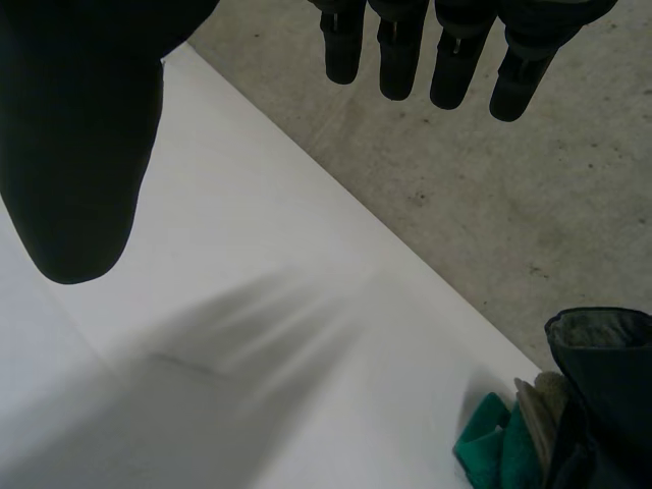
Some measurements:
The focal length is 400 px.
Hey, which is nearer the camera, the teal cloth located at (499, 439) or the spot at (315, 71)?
teal cloth located at (499, 439)
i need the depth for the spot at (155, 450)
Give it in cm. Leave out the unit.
17.2
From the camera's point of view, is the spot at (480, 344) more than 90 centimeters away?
no
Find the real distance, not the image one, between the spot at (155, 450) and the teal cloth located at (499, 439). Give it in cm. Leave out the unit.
26.0
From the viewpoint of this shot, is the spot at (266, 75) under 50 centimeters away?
no
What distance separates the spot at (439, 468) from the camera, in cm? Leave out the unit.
28.1
